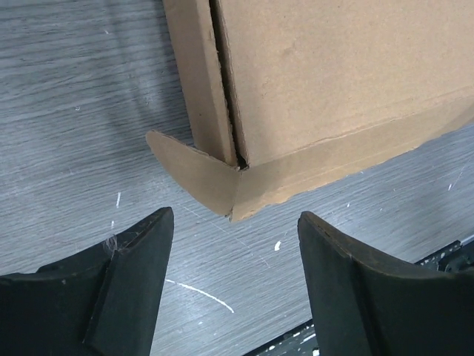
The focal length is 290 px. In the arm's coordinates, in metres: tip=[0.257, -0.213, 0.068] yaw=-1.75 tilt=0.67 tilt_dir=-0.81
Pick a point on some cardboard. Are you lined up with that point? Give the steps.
Cardboard: pixel (306, 92)
Spot straight below the gripper: (229, 208)
Offset right in the picture ~ 0.030 m
Offset up in the picture ~ 0.059 m
Picture right, in the arm's axes = (cos(yaw), sin(yaw)) = (cos(-1.75), sin(-1.75)) = (-0.178, -0.984)
Picture up, in the arm's axes = (-sin(yaw), cos(yaw)) = (0.984, -0.178)
Move = offset right * picture right + offset up * picture up = 0.030 * (-0.178, -0.984) + 0.059 * (0.984, -0.178) = (0.053, -0.040) m
Goal = tip + move = (0.257, -0.213) + (0.053, -0.040) = (0.310, -0.253) m
Length of the move = sqrt(0.053**2 + (-0.040)**2) = 0.066 m
Lined up (within 0.02 m)? 0.066 >= 0.02, so no
